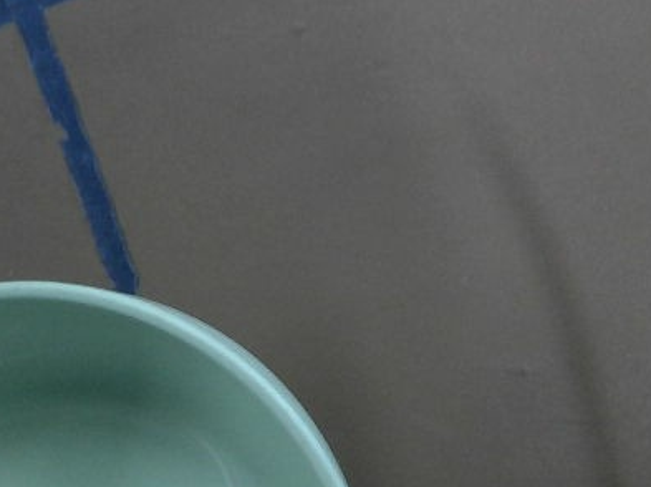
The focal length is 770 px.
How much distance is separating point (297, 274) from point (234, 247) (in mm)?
21

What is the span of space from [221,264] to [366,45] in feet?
0.268

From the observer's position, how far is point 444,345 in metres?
0.237

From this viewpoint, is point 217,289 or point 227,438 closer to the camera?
point 227,438

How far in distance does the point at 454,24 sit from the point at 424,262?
74 mm

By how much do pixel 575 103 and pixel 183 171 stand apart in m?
0.122

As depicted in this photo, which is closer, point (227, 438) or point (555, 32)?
point (227, 438)

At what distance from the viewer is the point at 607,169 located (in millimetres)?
232

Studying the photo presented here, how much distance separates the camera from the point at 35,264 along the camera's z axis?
0.243m

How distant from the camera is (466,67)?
23.3 cm

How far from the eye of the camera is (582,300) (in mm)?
234

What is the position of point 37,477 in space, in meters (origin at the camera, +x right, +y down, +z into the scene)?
(-0.073, 0.059, 0.194)

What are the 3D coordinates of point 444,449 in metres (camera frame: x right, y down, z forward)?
(0.036, 0.063, 0.239)

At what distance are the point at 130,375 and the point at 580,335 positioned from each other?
5.25 inches

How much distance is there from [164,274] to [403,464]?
0.310 ft

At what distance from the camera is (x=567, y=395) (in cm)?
23.6

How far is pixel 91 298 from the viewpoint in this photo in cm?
17.3

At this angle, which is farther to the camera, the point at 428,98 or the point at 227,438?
the point at 428,98

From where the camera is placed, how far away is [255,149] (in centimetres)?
23.8

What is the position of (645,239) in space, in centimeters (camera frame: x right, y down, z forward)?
(9.5, -0.1, 23.2)

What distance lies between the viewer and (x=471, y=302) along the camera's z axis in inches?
9.29
